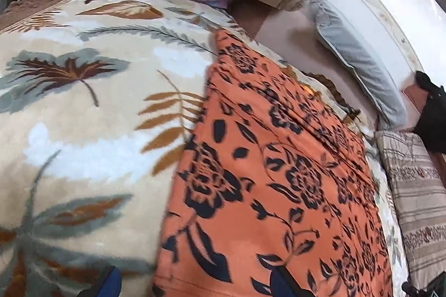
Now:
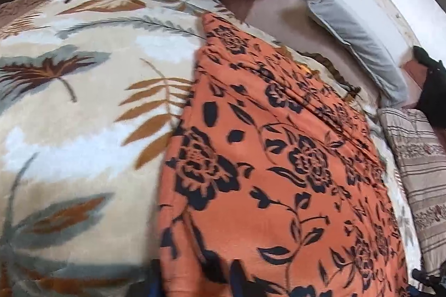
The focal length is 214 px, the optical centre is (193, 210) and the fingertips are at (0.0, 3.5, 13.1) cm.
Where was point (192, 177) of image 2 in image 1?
[200, 191]
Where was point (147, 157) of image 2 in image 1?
[163, 166]
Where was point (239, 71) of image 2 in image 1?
[247, 90]
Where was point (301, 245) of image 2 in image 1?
[293, 254]
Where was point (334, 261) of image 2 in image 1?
[322, 271]
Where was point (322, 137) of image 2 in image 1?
[318, 157]
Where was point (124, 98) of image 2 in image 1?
[142, 108]
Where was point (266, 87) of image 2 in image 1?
[270, 108]
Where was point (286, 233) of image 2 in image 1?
[280, 243]
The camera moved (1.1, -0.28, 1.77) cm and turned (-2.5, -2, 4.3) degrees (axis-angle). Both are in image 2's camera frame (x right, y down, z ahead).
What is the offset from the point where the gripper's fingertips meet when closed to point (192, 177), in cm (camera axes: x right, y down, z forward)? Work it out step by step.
Same point in image 1: (200, 191)
Lens distortion: small
Corrected for the turn = (200, 191) rotated by (2.5, 2, -4.3) degrees = (206, 181)
Parallax in x = 206 - 192 = 14 px
Pixels from centre = 206 - 193 = 13 px
Depth = (focal length * move right - pixels from centre * move ahead) / parallax = (214 * 1.1 - 13 * 1.77) / 14 = (235.4 - 23.01) / 14 = 212.39 / 14 = 15.2 cm
Right of the camera = (x - centre x) * depth / focal length = (192 - 193) * 15.2 / 214 = -0.1 cm
Down from the camera = (y - centre y) * depth / focal length = (177 - 210) * 15.2 / 214 = -2.3 cm
From the fingertips = (right, down, depth) - fingertips = (-0.1, -2.3, 15.2) - (0.0, 3.5, 13.1) = (-0.1, -5.8, 2.1) cm
Between the fingers? no
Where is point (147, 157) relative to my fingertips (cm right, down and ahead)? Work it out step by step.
Same point in image 1: (163, 166)
Lens distortion: small
Corrected for the turn = (163, 166) rotated by (2.5, 2, -4.3) degrees = (167, 159)
Parallax in x = 167 - 147 = 20 px
Pixels from centre = 167 - 193 = -26 px
Depth = (focal length * move right - pixels from centre * move ahead) / parallax = (214 * 1.1 - (-26) * 1.77) / 20 = (235.4 - (-46.02)) / 20 = 281.42 / 20 = 14.1 cm
Right of the camera = (x - centre x) * depth / focal length = (147 - 193) * 14.1 / 214 = -3.0 cm
Down from the camera = (y - centre y) * depth / focal length = (157 - 210) * 14.1 / 214 = -3.5 cm
From the fingertips = (right, down, depth) - fingertips = (-3.0, -3.5, 14.1) - (0.0, 3.5, 13.1) = (-3.0, -7.0, 1.0) cm
Between the fingers? no
